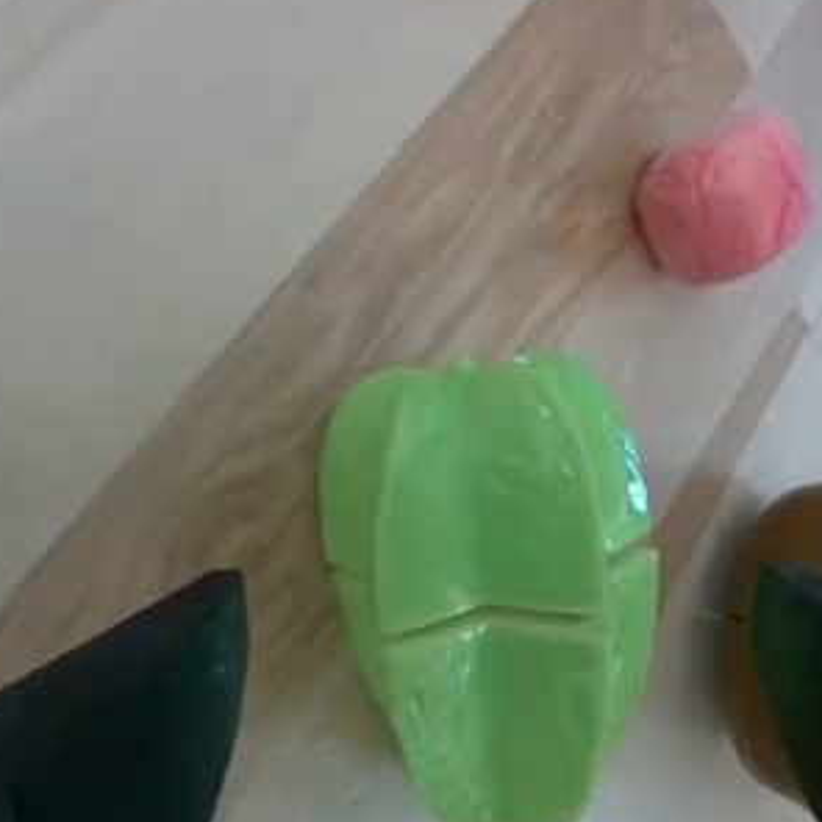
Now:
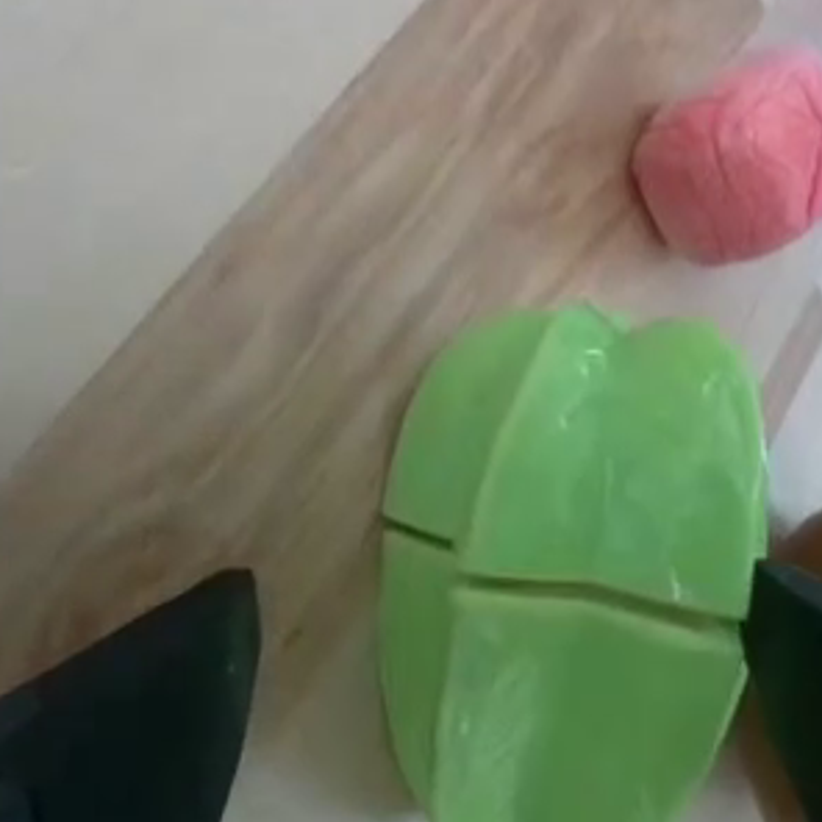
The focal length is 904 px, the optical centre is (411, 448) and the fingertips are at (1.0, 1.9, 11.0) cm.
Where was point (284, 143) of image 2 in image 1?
[357, 185]
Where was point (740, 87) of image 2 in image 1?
[720, 142]
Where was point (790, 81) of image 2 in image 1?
[762, 139]
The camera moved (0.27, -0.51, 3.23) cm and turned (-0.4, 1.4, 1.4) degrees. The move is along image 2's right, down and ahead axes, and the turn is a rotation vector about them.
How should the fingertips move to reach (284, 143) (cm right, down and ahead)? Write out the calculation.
Same point in image 1: (357, 185)
Lens distortion: small
Corrected for the turn = (357, 185) rotated by (0.4, -1.4, -1.4) degrees = (328, 179)
Disparity in x = 328 - 284 = 44 px
Pixels from centre = 328 - 411 = -83 px
Depth = (focal length * move right - pixels from centre * move ahead) / disparity = (904 * 0.27 - (-83) * 3.23) / 44 = (244.08 - (-268.09)) / 44 = 512.17 / 44 = 11.6 cm
Right of the camera = (x - centre x) * depth / focal length = (284 - 411) * 11.6 / 904 = -1.6 cm
Down from the camera = (y - centre y) * depth / focal length = (143 - 448) * 11.6 / 904 = -3.9 cm
Offset = (right, down, depth) - fingertips = (-1.6, -3.9, 11.6) - (1.0, 1.9, 11.0) = (-2.6, -5.8, 0.6) cm
Would closing now pinch that exact spot? no
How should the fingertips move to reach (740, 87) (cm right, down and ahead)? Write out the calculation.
Same point in image 1: (720, 142)
Lens distortion: small
Corrected for the turn = (720, 142) rotated by (0.4, -1.4, -1.4) degrees = (689, 130)
Disparity in x = 689 - 740 = -51 px
Pixels from centre = 689 - 411 = 278 px
Depth = (focal length * move right - pixels from centre * move ahead) / disparity = (904 * 0.27 - 278 * 3.23) / (-51) = (244.08 - 897.94) / (-51) = -653.86 / (-51) = 12.8 cm
Right of the camera = (x - centre x) * depth / focal length = (740 - 411) * 12.8 / 904 = 4.7 cm
Down from the camera = (y - centre y) * depth / focal length = (87 - 448) * 12.8 / 904 = -5.1 cm
Offset = (right, down, depth) - fingertips = (4.7, -5.1, 12.8) - (1.0, 1.9, 11.0) = (3.7, -7.0, 1.8) cm
Would closing now pinch that exact spot? no
